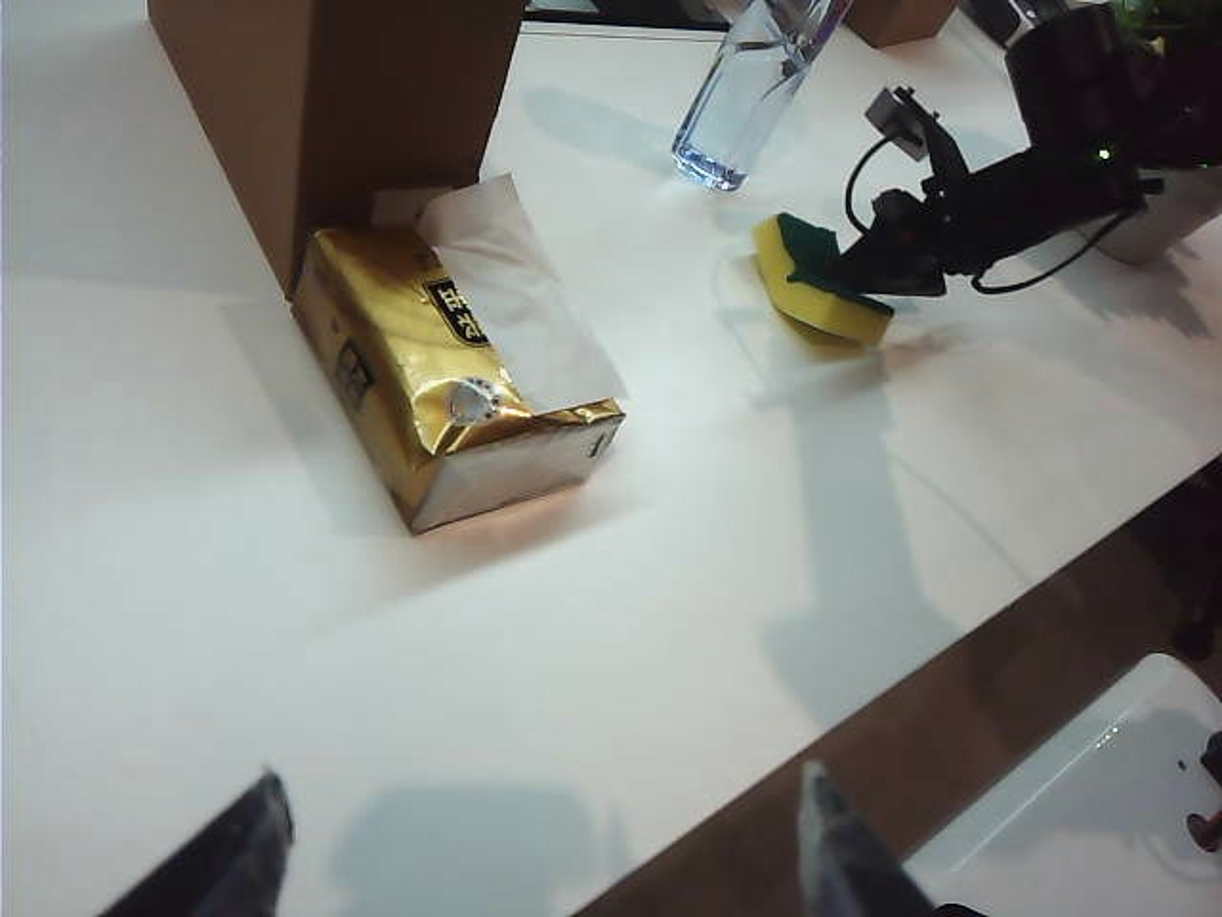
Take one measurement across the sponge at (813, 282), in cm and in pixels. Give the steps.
Real span: about 10.6 cm
Edge pixels: (766, 221), (861, 343)
Span in pixels = sqrt((861 - 766)^2 + (343 - 221)^2) = 155 px
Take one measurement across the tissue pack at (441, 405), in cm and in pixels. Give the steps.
Real span: about 15.1 cm
Edge pixels: (298, 282), (543, 492)
Span in pixels = sqrt((543 - 298)^2 + (492 - 282)^2) = 323 px
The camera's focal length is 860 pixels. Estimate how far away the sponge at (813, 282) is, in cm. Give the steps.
Distance from the camera = focal length * real span / span in pixels = 860 * 10.6 / 155 = 58.8 cm
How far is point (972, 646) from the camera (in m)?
0.53
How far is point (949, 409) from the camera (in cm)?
60.6
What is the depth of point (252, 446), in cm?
38.0
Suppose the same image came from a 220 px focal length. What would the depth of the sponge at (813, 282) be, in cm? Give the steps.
Distance from the camera = focal length * real span / span in pixels = 220 * 10.6 / 155 = 15.0 cm
